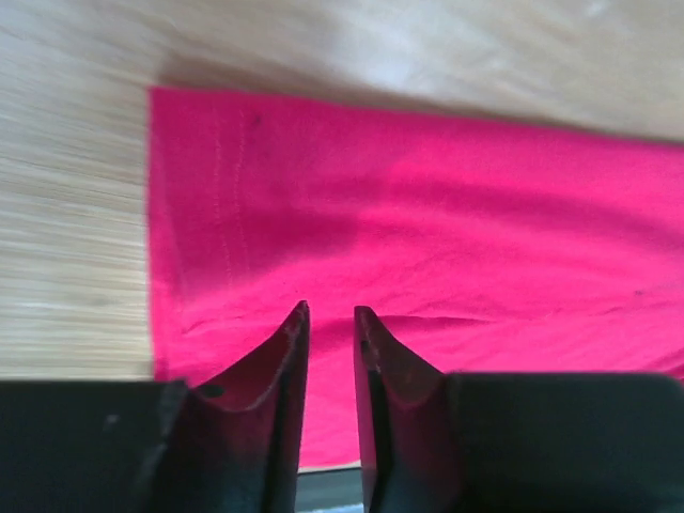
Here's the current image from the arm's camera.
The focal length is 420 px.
viewer distance to the spot at (503, 136): 14.7cm
Distance (the spot at (93, 29), the spot at (503, 136)): 12.6cm
the spot at (388, 80) depth estimate: 12.3cm
